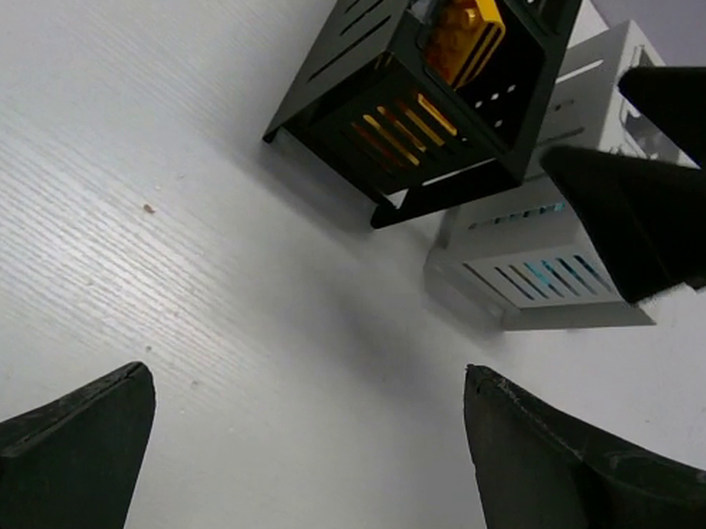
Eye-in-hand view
- How far is it, along the gripper's heading, from the fingertips to the yellow-orange lego at [469, 31] in mm? A rough figure will do.
- 221 mm
- Side offset from my fingertips to the yellow-orange lego at [469, 31] in mm? A rough figure will do.
- right 79 mm
